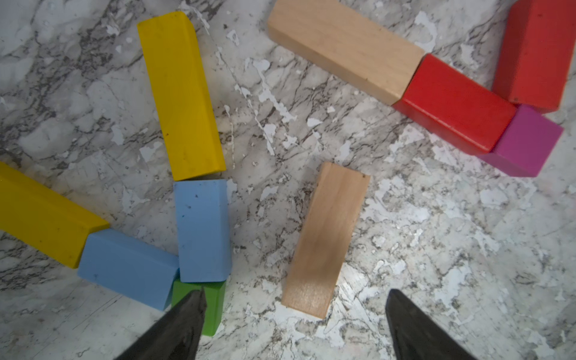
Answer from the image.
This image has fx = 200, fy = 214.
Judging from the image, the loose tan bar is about 9.0 centimeters long.
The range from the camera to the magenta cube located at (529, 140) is 11.8 centimeters.
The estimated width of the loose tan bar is 3.1 centimeters.
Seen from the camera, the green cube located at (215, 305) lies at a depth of 12.6 centimeters.
